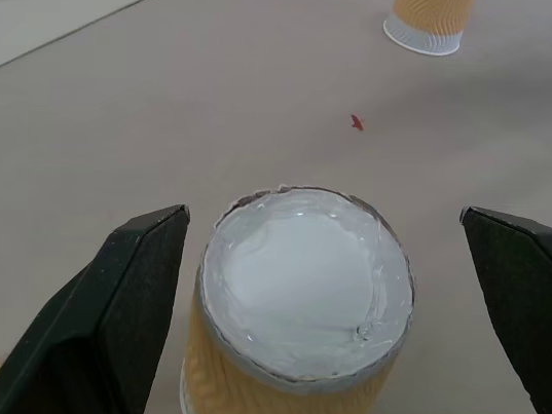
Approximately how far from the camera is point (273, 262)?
0.09 m

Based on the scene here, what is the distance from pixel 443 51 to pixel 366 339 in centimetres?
32.8

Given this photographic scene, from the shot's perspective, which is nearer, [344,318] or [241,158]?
[344,318]

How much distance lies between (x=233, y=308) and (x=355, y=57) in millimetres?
285

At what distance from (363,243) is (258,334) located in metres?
0.03

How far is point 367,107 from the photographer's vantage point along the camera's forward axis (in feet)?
0.91

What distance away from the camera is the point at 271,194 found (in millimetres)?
105

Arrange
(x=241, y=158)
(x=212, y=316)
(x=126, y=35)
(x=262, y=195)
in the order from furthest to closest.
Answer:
1. (x=126, y=35)
2. (x=241, y=158)
3. (x=262, y=195)
4. (x=212, y=316)

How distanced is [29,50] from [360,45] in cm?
24.8

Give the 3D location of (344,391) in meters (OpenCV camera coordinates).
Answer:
(0.014, 0.038, 0.083)

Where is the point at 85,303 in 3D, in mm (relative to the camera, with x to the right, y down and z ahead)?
(-29, 15, 63)

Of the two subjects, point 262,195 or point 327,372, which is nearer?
point 327,372

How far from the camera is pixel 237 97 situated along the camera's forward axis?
26.8 cm

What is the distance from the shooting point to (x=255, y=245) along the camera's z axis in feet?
0.30

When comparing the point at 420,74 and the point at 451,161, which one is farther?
the point at 420,74

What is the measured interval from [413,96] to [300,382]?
0.856ft

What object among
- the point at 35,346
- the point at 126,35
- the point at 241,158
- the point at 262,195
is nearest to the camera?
the point at 35,346

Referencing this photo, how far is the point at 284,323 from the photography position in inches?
3.24

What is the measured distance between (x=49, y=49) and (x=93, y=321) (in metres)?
0.29

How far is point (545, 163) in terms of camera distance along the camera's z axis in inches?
10.14

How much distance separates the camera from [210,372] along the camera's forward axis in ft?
0.30

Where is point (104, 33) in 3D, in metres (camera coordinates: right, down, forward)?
(-0.130, -0.132, 0.304)

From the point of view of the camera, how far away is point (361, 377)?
8.1 cm
